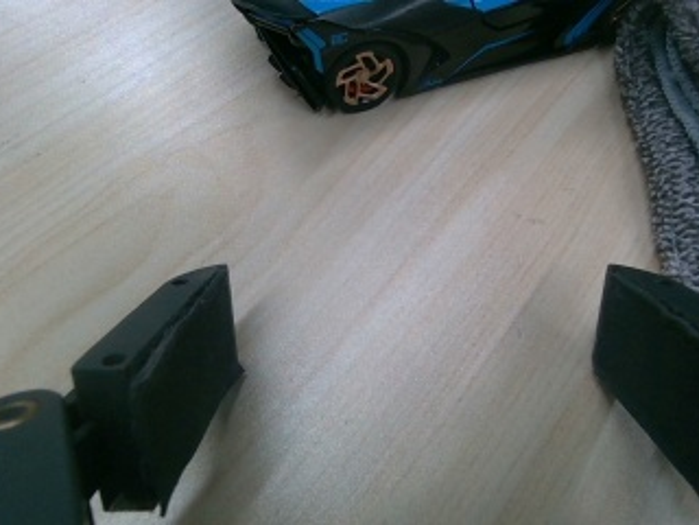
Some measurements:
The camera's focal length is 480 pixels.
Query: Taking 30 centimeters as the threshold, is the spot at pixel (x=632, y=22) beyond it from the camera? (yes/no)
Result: no
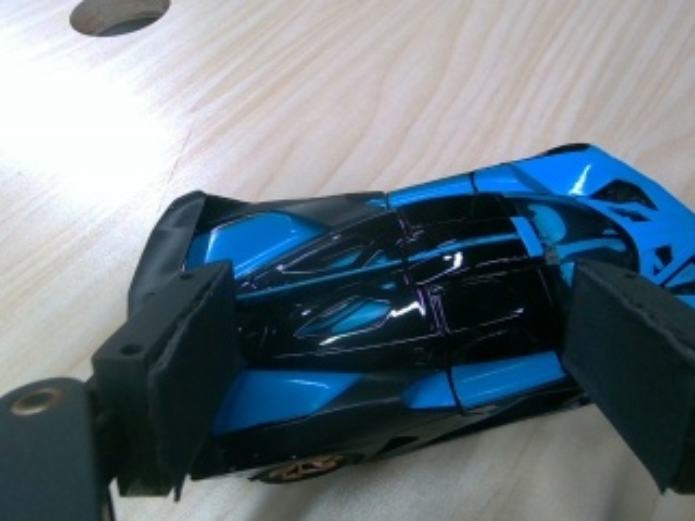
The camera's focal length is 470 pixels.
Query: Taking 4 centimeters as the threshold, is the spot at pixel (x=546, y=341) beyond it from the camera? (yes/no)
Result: yes
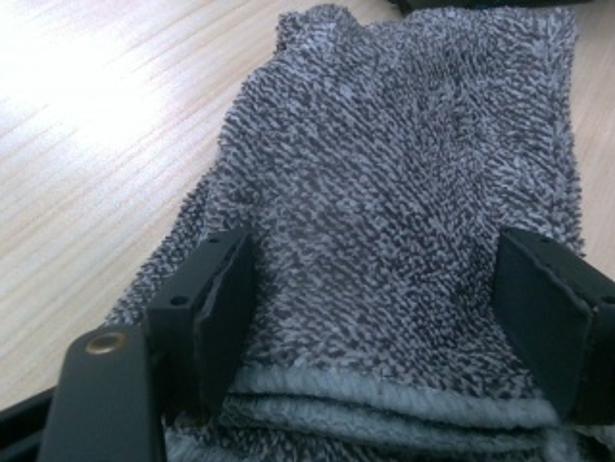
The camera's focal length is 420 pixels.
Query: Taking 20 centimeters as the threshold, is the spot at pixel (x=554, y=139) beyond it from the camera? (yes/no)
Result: no
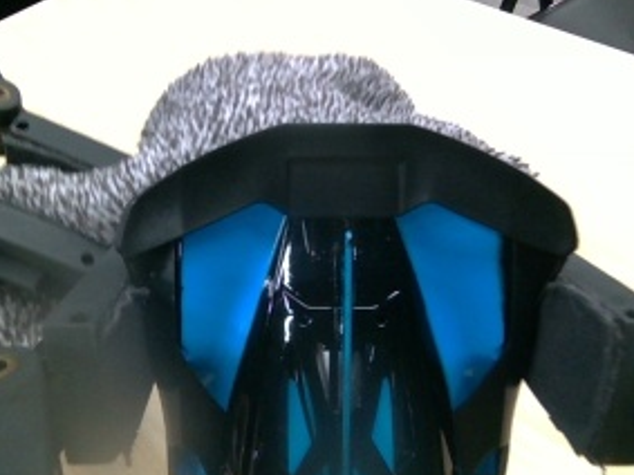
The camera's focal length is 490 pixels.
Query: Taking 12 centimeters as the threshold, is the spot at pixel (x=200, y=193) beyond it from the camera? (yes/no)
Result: no
